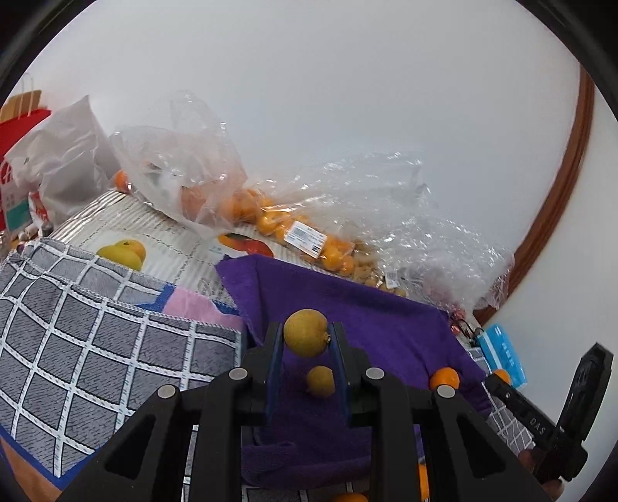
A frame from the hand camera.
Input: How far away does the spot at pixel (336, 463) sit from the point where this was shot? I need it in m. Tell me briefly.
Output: The spot at pixel (336, 463) lies at roughly 0.110 m from the camera.
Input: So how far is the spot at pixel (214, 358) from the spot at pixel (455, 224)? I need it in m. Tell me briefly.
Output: Going straight from the spot at pixel (214, 358) to the spot at pixel (455, 224) covers 0.383 m.
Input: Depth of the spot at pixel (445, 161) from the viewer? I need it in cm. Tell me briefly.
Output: Relative to the camera, the spot at pixel (445, 161) sits at a depth of 38.2 cm.
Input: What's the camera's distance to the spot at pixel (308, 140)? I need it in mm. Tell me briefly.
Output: From the viewpoint of this photo, the spot at pixel (308, 140) is 356 mm away.
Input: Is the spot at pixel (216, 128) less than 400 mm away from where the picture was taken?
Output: Yes
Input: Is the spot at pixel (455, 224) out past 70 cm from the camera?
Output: No
